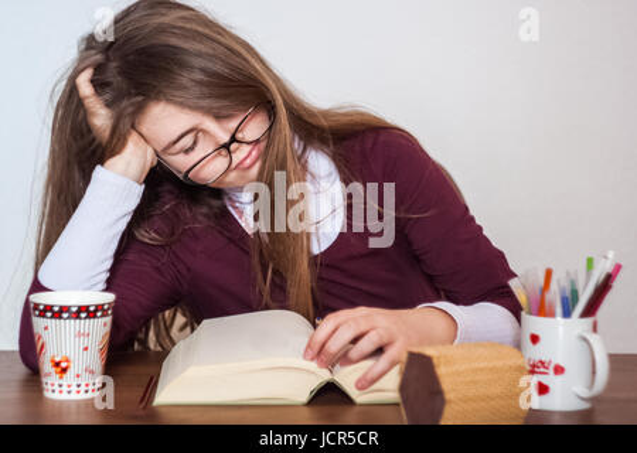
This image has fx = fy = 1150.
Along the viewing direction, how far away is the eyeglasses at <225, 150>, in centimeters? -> approx. 134.9 centimeters
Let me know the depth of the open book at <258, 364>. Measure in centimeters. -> approx. 108.6 centimeters
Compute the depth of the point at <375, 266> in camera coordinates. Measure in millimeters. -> approx. 1472 millimeters
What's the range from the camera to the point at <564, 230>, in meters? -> approx. 1.738 meters
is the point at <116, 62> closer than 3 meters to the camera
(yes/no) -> yes
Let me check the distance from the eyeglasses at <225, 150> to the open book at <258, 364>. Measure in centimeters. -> approx. 34.6 centimeters
